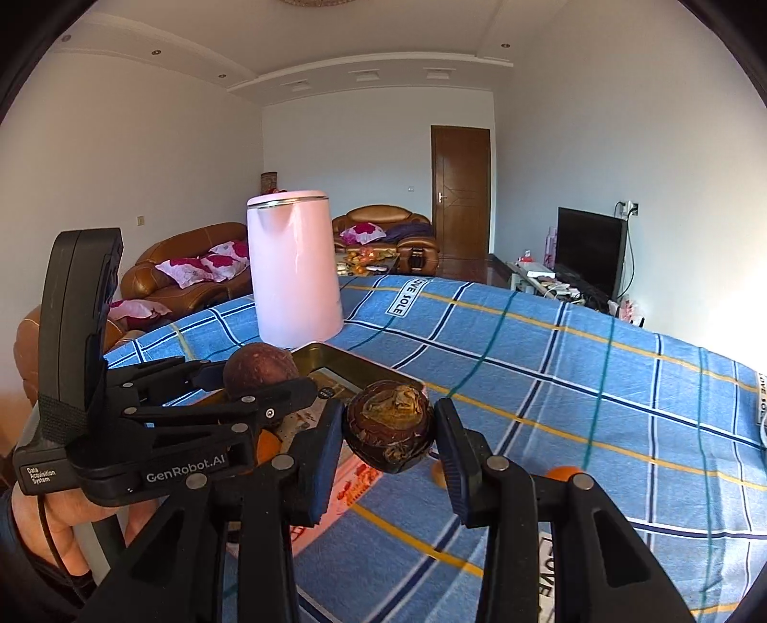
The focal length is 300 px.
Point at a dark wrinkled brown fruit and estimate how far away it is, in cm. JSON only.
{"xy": [389, 431], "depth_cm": 10.3}
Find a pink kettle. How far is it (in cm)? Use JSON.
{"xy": [296, 293], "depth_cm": 38.6}
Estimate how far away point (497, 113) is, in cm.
316.8
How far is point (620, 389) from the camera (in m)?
0.26
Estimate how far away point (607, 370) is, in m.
0.28
